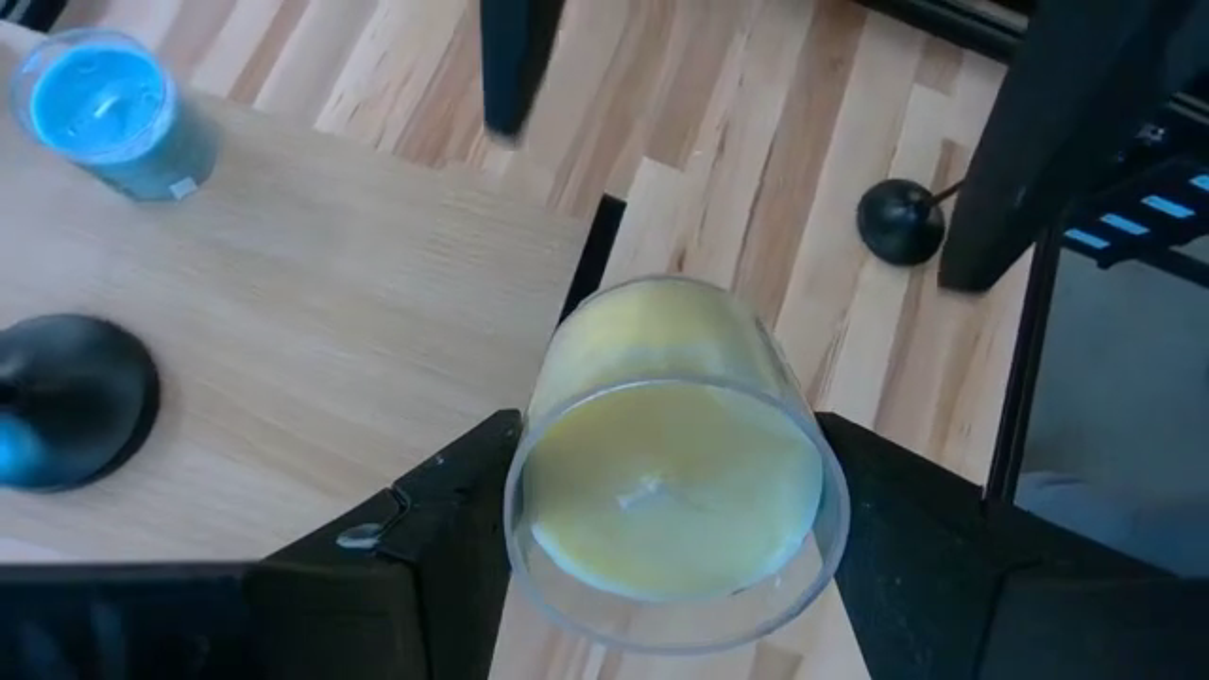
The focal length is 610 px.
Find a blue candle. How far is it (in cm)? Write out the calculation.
Pixel: (106, 112)
Edges: (85, 167), (154, 59)
Apparent span = √((154 − 85)² + (167 − 59)²) = 128 px
True span ≈ 4.9 cm
Distance from the camera = focal length × true span ÷ apparent span = 610 × 4.9 ÷ 128 = 23.4 cm
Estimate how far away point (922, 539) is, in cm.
7.0
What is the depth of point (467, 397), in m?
0.260
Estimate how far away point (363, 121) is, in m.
0.431
